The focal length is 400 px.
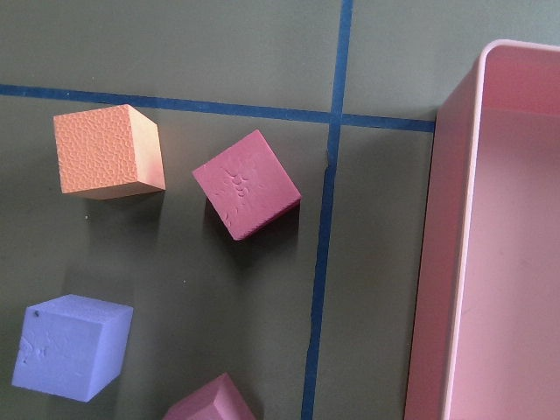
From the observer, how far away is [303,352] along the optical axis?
0.352 metres

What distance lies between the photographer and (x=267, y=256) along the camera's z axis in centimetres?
35.7

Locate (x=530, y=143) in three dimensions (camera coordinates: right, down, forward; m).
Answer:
(0.217, -0.056, 0.350)

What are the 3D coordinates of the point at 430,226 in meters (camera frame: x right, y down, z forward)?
(0.122, 0.014, 0.332)

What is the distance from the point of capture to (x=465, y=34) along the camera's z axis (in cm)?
35.9

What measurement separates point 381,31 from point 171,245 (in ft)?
0.879

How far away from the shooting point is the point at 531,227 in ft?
1.140

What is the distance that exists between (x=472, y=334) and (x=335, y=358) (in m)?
0.119

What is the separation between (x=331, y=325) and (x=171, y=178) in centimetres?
19.2

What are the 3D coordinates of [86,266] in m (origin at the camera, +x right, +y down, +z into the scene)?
(-0.175, 0.052, 0.362)

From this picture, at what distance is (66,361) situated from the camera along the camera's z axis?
11.80 inches

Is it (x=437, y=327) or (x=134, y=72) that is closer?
(x=437, y=327)

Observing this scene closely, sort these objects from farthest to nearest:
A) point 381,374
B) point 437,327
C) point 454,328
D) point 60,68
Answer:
point 60,68 > point 381,374 > point 437,327 > point 454,328

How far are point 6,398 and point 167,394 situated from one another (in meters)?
0.147

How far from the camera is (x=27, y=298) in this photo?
0.363 m

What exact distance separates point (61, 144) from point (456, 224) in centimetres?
29.0

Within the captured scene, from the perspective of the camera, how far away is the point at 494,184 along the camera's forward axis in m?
0.350

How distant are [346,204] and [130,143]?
18.4cm

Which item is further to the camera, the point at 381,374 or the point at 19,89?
the point at 19,89

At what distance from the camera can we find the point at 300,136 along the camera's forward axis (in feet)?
1.181

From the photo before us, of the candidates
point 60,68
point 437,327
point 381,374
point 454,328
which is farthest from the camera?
point 60,68

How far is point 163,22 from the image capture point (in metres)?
0.369

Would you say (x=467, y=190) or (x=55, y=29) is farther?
(x=55, y=29)
